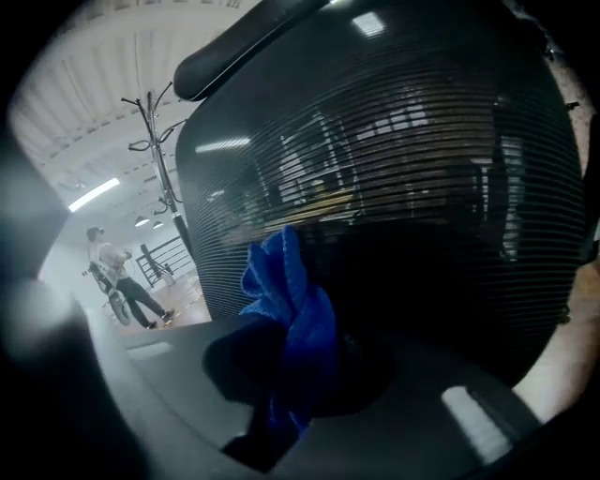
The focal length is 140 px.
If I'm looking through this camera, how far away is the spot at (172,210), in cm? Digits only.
51.3
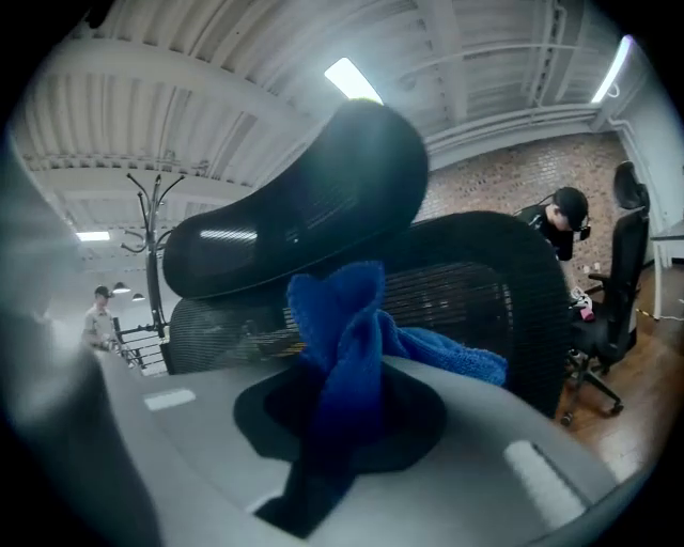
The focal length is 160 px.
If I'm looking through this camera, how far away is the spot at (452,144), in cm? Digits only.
160.9
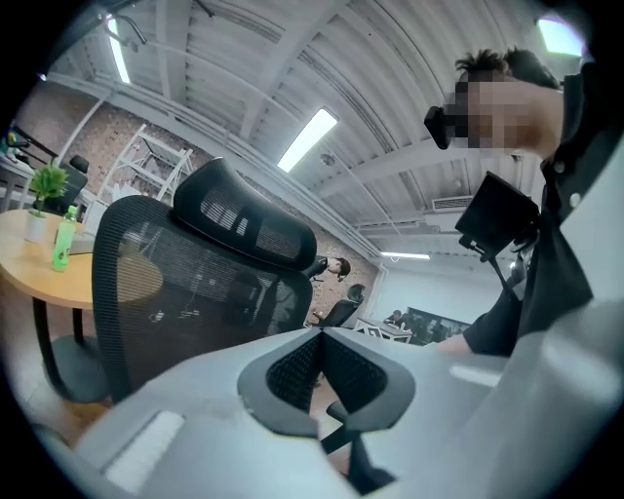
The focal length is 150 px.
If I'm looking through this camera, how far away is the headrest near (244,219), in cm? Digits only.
27.7
